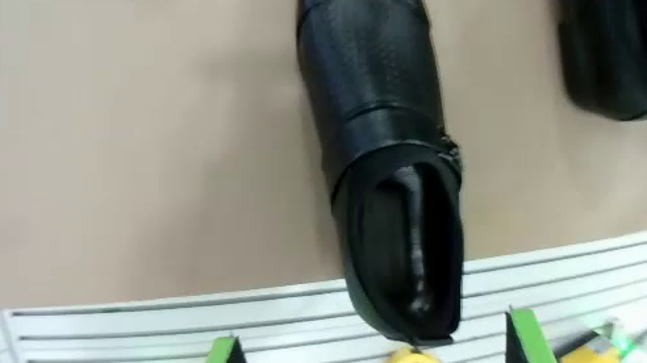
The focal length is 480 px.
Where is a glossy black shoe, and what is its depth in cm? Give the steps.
Position in the image: (367, 59)
Edges: (320, 140), (442, 114)
Apparent span = sqrt((442 - 320)^2 + (140 - 114)^2) = 125 px
Physical span ≈ 7.2 cm
Depth = focal length * physical span / apparent span = 480 * 7.2 / 125 = 27.6 cm
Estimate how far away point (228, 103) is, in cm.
29.5
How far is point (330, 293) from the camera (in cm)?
49.8
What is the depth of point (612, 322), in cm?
61.3
